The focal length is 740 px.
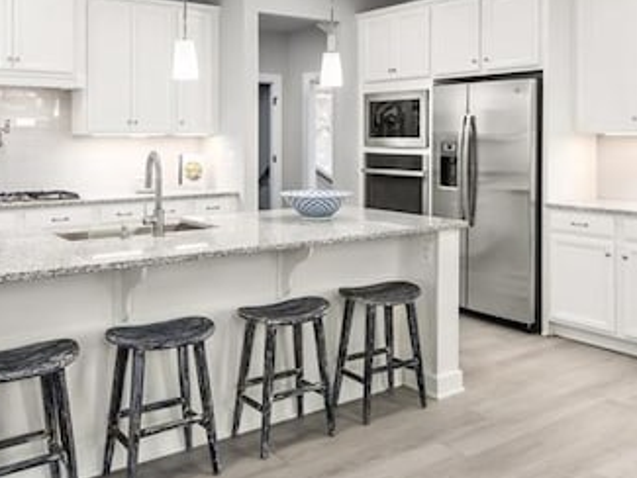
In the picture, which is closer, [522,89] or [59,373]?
[59,373]

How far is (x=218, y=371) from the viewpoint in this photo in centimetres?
332

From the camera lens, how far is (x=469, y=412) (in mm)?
3739

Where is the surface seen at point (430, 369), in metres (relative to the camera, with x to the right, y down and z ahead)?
(0.58, 0.68, 3.99)

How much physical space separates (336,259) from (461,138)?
2.12m

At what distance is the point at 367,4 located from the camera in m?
6.60

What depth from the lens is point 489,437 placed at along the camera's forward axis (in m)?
3.43

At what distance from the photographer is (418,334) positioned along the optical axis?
153 inches

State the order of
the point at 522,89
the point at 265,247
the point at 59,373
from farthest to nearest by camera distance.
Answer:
the point at 522,89 → the point at 265,247 → the point at 59,373

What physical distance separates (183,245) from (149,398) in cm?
68

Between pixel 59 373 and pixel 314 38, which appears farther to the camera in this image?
pixel 314 38

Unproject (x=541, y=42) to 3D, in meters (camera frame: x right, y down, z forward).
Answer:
(1.47, -1.31, 5.01)

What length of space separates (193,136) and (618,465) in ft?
13.6

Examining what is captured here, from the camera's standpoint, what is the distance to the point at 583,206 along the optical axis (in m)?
4.91

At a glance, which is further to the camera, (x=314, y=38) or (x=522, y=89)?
(x=314, y=38)

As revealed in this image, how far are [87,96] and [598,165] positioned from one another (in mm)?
3743

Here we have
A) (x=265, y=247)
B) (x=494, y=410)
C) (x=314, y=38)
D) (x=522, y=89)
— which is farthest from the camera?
(x=314, y=38)

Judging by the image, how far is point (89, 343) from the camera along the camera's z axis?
289 centimetres

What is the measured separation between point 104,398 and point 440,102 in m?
3.62

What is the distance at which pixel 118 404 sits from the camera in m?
2.88

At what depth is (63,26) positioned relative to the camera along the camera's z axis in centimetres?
508

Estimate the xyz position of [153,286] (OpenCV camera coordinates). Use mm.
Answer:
(-689, 200, 3061)

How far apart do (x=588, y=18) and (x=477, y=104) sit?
0.89 meters
